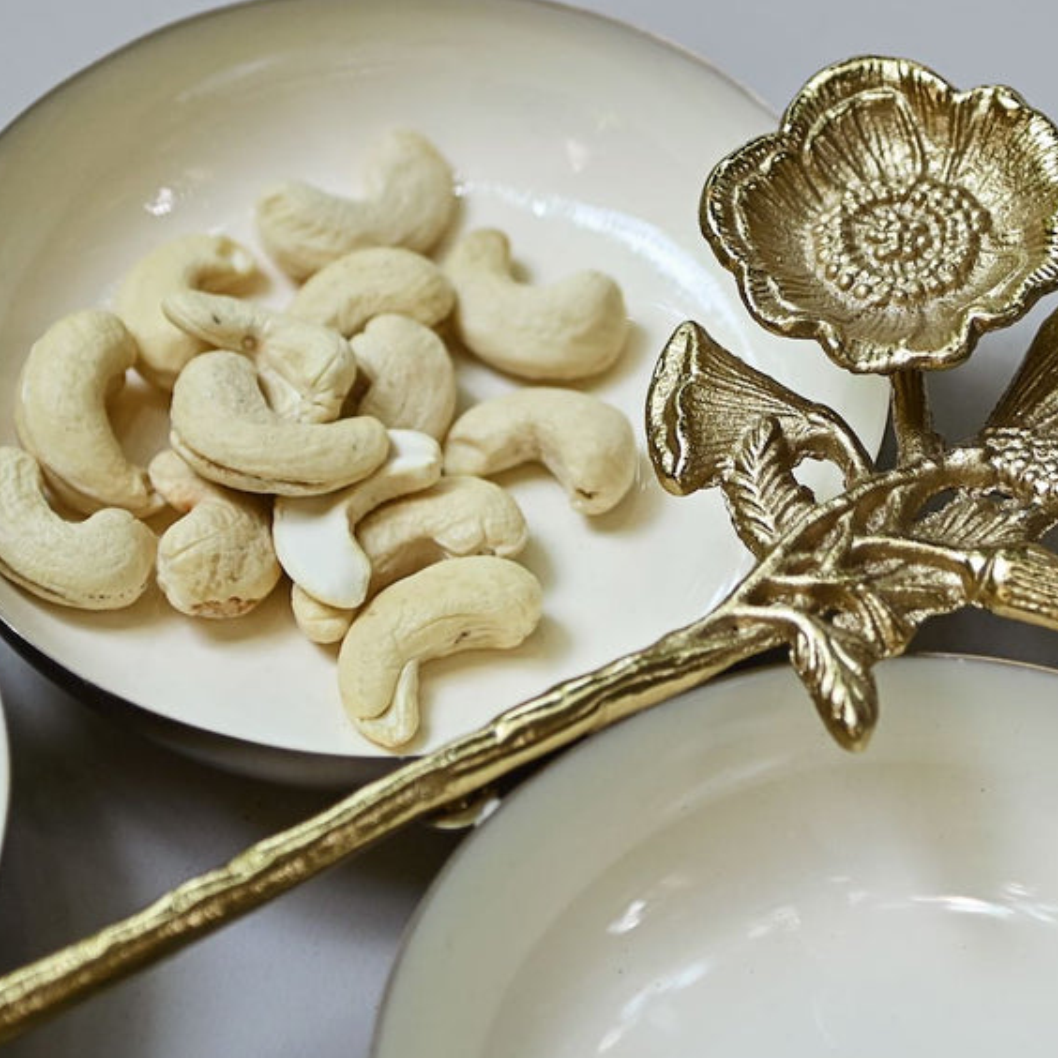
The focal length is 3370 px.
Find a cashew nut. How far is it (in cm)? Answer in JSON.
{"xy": [421, 543], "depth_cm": 41.6}
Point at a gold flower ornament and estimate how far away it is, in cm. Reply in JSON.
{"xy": [916, 299], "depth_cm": 41.5}
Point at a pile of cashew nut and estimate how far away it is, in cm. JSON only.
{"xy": [319, 436], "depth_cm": 41.2}
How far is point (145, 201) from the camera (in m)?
0.456
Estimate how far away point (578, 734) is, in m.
0.386
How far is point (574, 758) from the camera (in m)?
0.386
